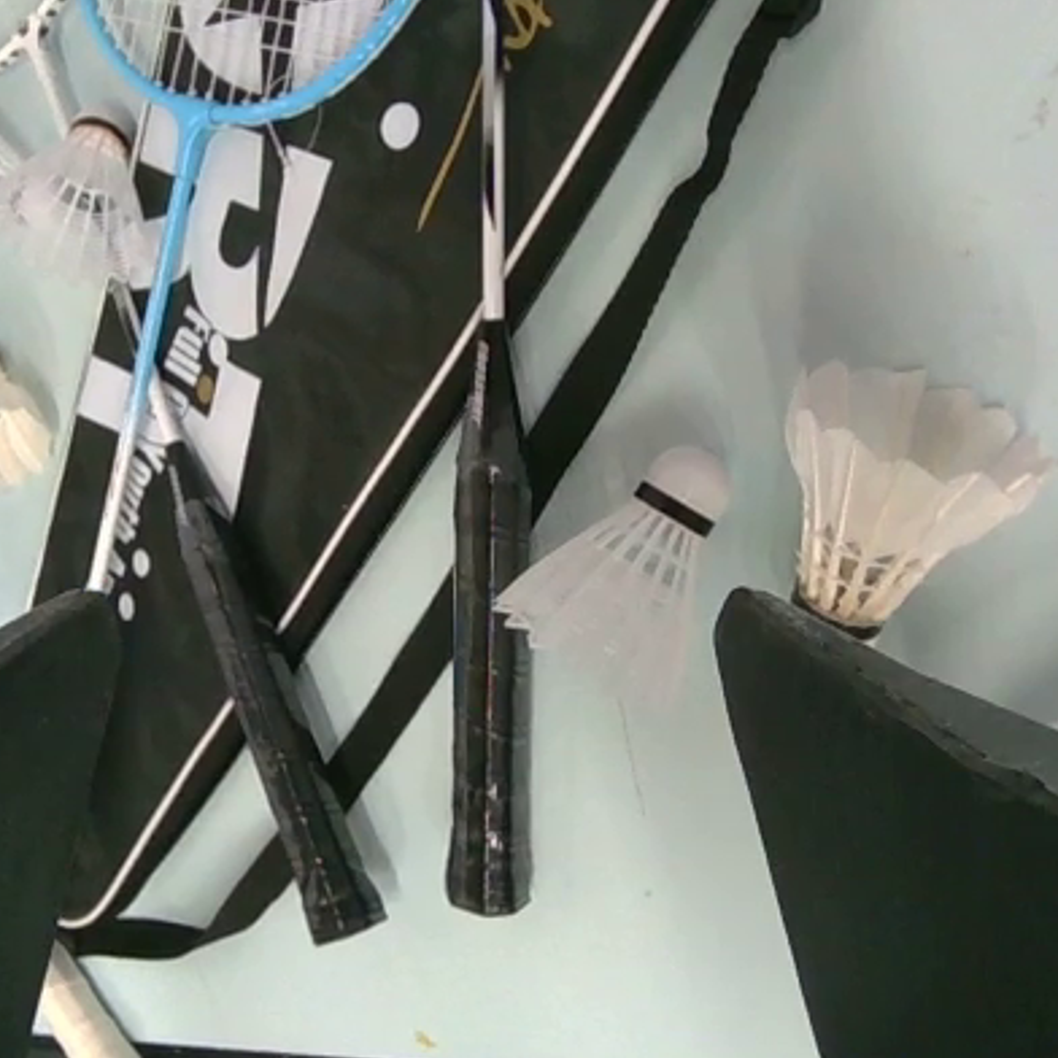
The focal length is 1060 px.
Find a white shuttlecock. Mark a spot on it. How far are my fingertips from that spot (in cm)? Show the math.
Where the fingertips would meet: pixel (413, 617), depth ≈ 14.9 cm
White shuttlecock: pixel (910, 470), depth ≈ 25.1 cm
Ahead = object depth − fingertip depth = 25.1 − 14.9 = 10.2 cm
Right of the fingertips ≈ 11.8 cm
Down from the fingertips ≈ -2.3 cm
Total distance = √(ahead² + right² + down²) = √(10.2² + 11.8² + (-2.3)²) = 15.8 cm
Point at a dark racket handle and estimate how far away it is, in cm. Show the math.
Pixel: (492, 506)
Edges: (489, 322), (489, 913)
Size in pixels = 913 − 322 = 591 px
Physical size ≈ 20.6 cm
Distance from the camera = focal length × physical size ÷ size in pixels = 1060 × 20.6 ÷ 591 = 36.9 cm
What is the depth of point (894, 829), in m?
0.096
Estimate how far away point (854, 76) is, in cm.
30.1
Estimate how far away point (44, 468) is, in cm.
51.8
